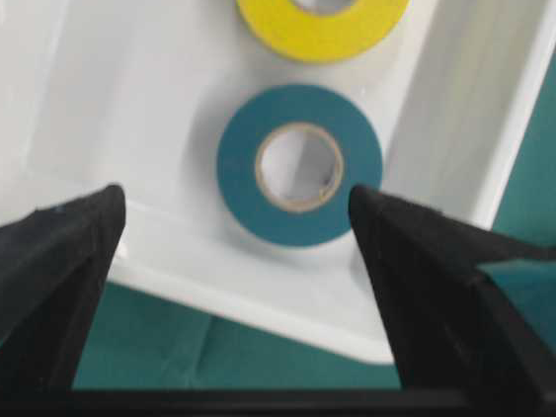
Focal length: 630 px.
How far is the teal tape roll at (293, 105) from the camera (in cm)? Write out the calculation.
Real size ≈ 6.9 cm
Edges: (252, 231), (342, 97)
Size in the image = √((342 − 252)² + (231 − 97)²) = 161 px
Distance from the camera = focal length × real size / size in the image = 630 × 6.9 / 161 = 27.0 cm
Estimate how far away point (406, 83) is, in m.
0.280
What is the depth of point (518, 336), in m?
0.089
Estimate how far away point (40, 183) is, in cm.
28.9
